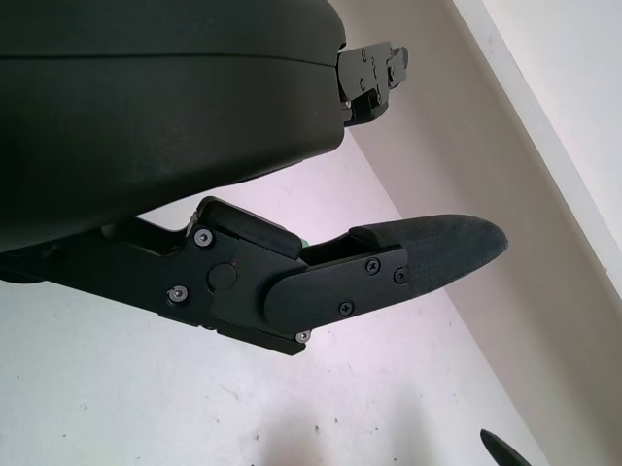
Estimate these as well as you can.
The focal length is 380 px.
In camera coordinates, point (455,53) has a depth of 53.3 centimeters.
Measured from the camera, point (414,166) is 60.5 centimeters away.
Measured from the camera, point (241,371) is 22.2 centimeters away.
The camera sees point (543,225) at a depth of 56.0 centimeters.
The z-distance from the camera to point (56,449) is 13.8 centimeters.
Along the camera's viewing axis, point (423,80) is 56.2 centimeters out.
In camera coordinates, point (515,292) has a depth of 60.4 centimeters.
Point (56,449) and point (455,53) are 59.3 centimeters apart.
